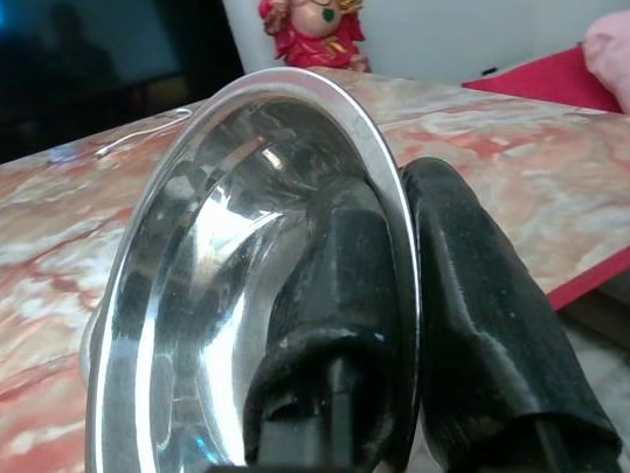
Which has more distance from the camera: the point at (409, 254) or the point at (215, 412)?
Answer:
The point at (215, 412)
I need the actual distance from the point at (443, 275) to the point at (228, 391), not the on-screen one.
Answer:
About 12.7 centimeters
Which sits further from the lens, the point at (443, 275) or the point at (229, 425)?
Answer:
The point at (229, 425)
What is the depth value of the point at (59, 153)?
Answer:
About 76.1 centimeters
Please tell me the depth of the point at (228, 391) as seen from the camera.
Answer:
About 16.9 centimeters
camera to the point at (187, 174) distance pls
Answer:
About 17.8 centimeters
